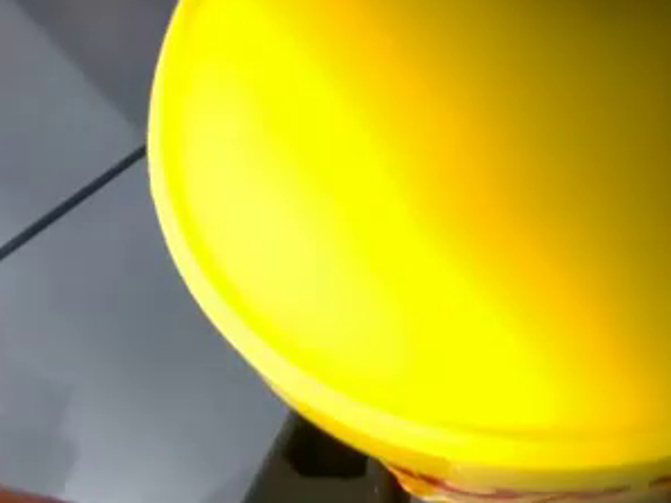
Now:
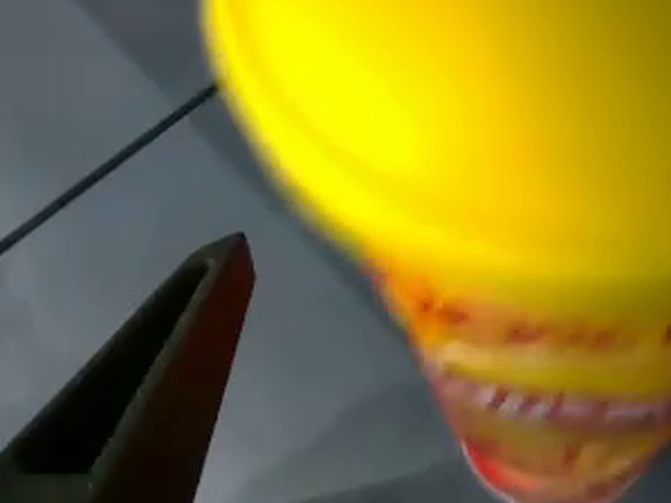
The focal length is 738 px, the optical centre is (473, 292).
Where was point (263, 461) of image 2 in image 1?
[222, 475]
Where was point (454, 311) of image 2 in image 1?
moved
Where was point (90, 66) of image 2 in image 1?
[63, 100]
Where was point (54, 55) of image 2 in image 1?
[28, 89]
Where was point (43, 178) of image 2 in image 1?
[15, 207]
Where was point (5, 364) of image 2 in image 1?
out of view
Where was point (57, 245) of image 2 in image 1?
[27, 272]
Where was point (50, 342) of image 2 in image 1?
[19, 364]
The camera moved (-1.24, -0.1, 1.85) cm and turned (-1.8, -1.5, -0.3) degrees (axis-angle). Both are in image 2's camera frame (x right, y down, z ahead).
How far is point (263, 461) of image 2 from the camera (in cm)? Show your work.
Same point in image 1: (222, 475)
Lens distortion: small
With the camera's turn undone = (222, 475) rotated by (1.8, 1.5, 0.3) degrees = (244, 448)
Shift in x = 244 - 263 = -19 px
Pixels from centre = 244 - 473 = -229 px
Depth = (focal length * move right - pixels from centre * move ahead) / shift = (738 * (-1.24) - (-229) * 1.85) / (-19) = (-915.12 - (-423.65)) / (-19) = -491.47 / (-19) = 25.9 cm
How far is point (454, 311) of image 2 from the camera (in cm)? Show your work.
Same point in image 1: it moved, so can't triangulate
Estimated depth: about 6.4 cm
